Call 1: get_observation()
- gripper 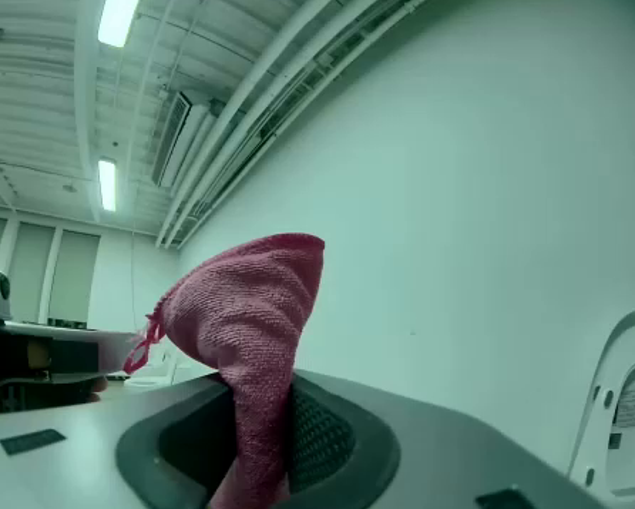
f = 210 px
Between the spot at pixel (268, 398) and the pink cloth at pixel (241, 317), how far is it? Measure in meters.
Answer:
Approximately 0.03 m
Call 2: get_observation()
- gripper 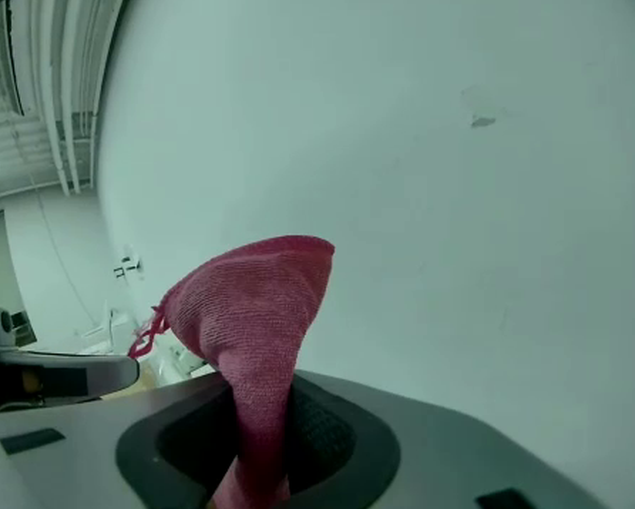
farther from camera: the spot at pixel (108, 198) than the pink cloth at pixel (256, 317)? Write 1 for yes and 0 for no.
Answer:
1
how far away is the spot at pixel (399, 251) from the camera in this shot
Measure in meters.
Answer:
Approximately 0.28 m
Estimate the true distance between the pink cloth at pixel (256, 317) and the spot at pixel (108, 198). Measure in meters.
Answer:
Approximately 2.53 m
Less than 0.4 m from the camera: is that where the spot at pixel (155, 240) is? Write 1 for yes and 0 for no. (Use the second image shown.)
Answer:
0
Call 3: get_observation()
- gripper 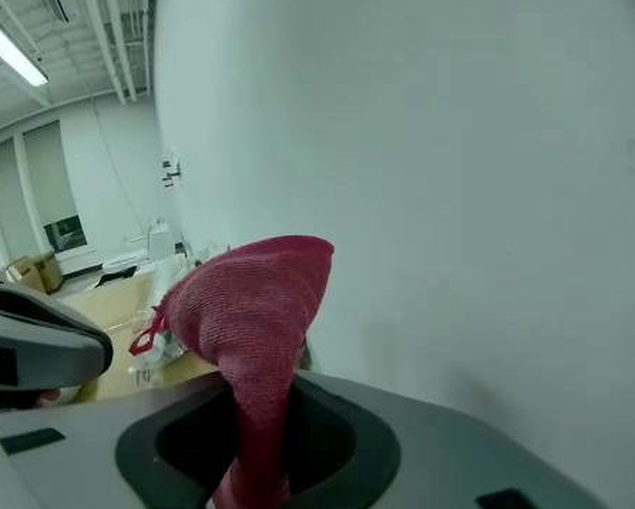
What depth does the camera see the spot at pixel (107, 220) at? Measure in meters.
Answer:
Approximately 2.22 m
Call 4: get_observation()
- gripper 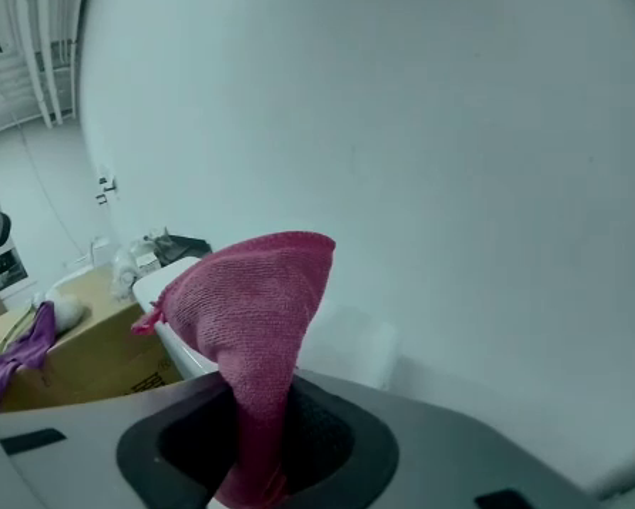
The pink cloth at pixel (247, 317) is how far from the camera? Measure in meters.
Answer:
Approximately 0.09 m
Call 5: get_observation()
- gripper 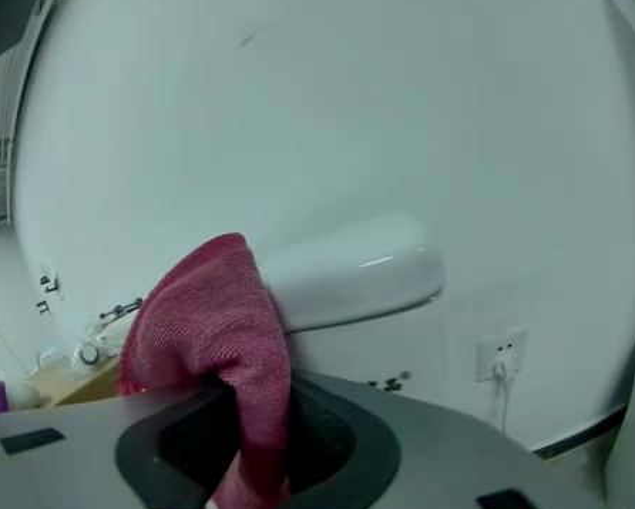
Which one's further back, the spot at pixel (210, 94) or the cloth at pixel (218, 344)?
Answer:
The spot at pixel (210, 94)
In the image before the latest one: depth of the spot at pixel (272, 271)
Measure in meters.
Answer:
Approximately 0.10 m
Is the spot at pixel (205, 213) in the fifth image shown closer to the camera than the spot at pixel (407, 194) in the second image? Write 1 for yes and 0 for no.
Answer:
0
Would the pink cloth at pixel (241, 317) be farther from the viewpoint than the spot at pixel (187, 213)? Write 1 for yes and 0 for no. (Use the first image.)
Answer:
0
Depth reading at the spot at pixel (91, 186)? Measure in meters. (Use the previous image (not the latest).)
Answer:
Approximately 1.99 m
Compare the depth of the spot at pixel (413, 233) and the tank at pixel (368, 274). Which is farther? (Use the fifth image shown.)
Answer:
The spot at pixel (413, 233)
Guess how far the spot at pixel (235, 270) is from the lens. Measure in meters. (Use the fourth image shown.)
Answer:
Approximately 0.09 m
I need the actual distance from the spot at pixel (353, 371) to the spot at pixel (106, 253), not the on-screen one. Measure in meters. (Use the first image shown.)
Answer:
Approximately 4.19 m
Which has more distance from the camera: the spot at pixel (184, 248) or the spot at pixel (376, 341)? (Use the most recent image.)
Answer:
The spot at pixel (184, 248)
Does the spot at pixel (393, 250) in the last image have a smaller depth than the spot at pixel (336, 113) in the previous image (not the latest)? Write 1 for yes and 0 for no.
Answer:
1
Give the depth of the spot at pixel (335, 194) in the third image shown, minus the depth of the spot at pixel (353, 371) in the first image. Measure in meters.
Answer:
-0.75 m
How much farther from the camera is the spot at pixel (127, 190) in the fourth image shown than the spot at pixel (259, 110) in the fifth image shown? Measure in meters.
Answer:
0.60 m
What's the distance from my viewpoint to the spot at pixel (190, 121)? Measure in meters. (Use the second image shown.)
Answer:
Approximately 0.45 m
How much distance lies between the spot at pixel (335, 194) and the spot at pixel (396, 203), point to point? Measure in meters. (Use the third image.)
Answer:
Approximately 0.06 m
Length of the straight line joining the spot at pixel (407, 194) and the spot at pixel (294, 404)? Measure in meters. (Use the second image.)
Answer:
Approximately 0.25 m
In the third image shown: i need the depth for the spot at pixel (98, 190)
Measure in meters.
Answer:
Approximately 2.06 m
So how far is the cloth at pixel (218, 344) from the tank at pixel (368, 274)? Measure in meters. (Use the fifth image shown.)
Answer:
Approximately 0.07 m
